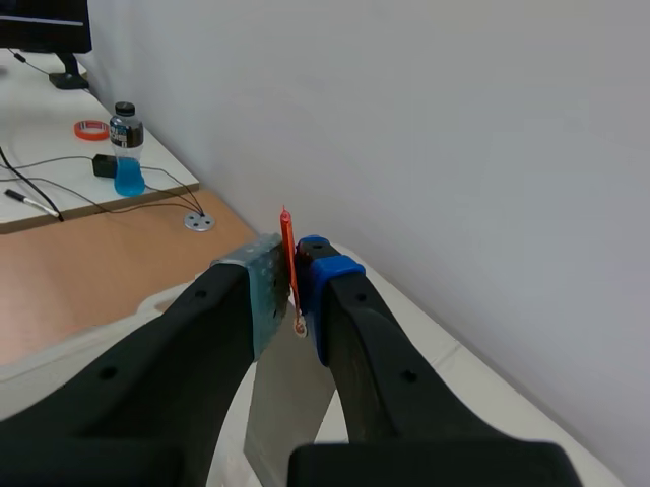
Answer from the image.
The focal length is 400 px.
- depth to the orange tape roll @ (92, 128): 45.3 inches
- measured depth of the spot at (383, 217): 27.9 inches
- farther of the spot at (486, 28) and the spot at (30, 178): the spot at (30, 178)
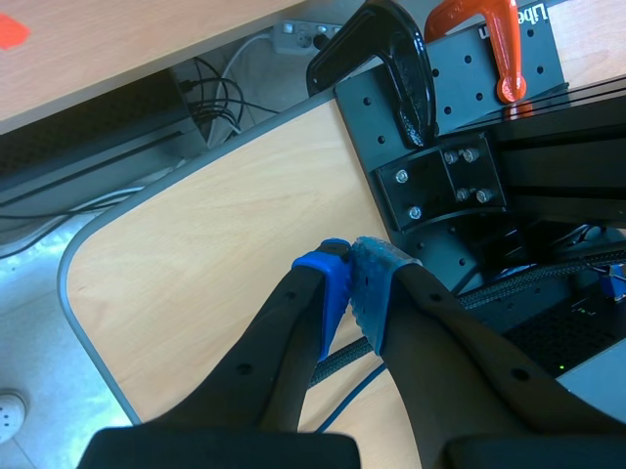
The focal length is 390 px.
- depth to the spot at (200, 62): 36.8 inches
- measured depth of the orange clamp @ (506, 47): 11.6 inches
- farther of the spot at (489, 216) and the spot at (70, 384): the spot at (70, 384)
